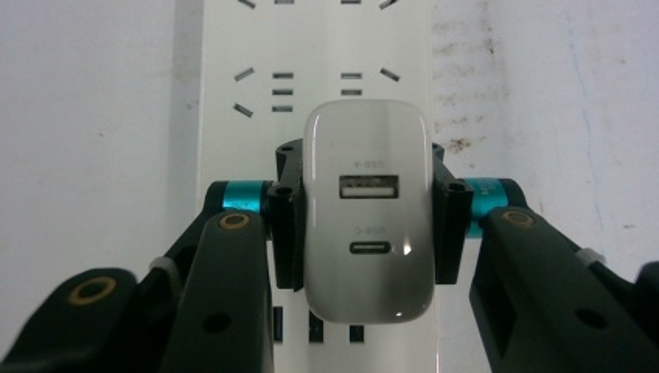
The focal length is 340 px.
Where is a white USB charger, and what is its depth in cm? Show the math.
Location: (367, 233)
Edge pixels: (369, 100), (369, 324)
Apparent size = 324 - 100 = 224 px
True size ≈ 6.0 cm
Distance = focal length · true size / apparent size = 340 · 6.0 / 224 = 9.1 cm
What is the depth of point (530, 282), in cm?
5.8
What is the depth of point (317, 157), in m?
0.092
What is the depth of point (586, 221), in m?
0.149
